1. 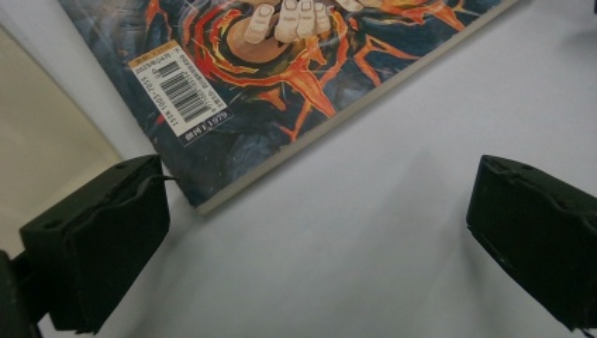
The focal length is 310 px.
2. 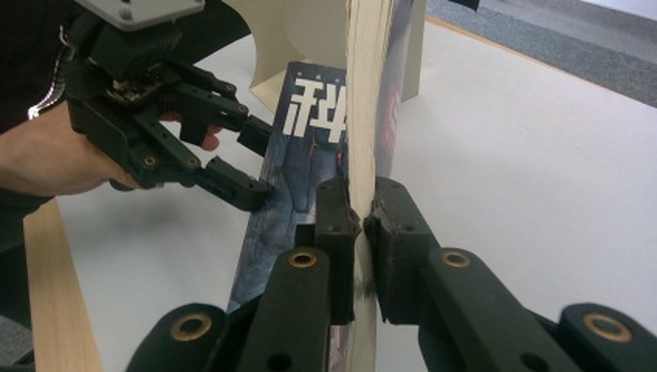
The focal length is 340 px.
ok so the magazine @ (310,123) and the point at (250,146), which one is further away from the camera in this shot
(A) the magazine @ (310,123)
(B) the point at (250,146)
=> B
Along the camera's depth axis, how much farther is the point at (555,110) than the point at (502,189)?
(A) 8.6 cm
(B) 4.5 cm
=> B
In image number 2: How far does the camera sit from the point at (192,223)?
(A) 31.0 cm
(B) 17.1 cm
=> A
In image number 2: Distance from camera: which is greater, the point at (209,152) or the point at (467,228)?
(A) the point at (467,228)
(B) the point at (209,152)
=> B
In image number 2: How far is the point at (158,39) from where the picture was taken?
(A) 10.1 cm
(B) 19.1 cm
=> B
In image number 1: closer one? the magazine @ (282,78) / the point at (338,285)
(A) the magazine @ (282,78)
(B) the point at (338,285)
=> B
